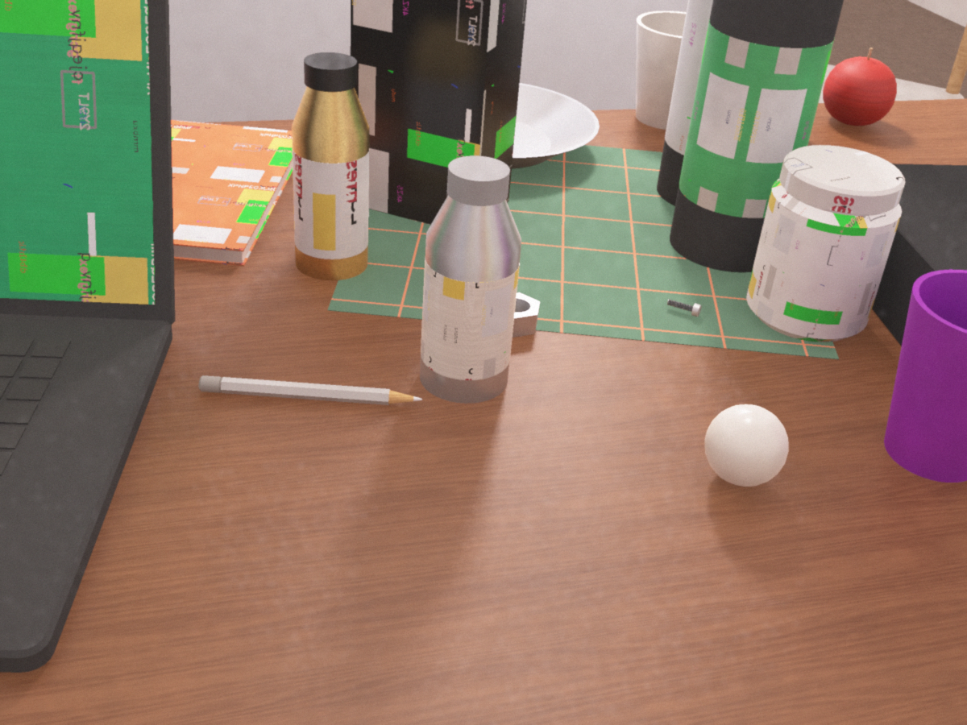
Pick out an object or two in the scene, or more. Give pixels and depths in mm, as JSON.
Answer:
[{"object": "pencil", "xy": [302, 391], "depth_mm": 570}]

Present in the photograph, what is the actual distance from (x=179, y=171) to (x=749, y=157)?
15.27 inches

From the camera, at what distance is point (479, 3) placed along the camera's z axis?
25.91 inches

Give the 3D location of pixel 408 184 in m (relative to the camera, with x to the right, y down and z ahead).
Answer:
(-0.050, -0.120, 0.741)

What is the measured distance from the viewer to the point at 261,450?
537 mm

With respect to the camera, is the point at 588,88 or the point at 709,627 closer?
the point at 709,627

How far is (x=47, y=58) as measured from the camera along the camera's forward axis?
1.850 ft

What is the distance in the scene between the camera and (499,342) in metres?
0.568

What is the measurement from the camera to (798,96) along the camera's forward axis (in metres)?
0.662

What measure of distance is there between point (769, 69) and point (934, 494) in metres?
0.266

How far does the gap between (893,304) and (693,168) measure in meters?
0.151

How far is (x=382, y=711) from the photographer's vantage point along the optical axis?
413 millimetres

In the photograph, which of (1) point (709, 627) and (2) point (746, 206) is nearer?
(1) point (709, 627)

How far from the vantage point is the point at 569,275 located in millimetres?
706

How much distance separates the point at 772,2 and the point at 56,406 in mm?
448

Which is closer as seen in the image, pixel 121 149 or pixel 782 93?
pixel 121 149

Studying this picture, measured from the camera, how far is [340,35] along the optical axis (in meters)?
1.225

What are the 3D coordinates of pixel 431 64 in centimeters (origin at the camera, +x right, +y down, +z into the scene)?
(-3.3, -18.7, 69.1)
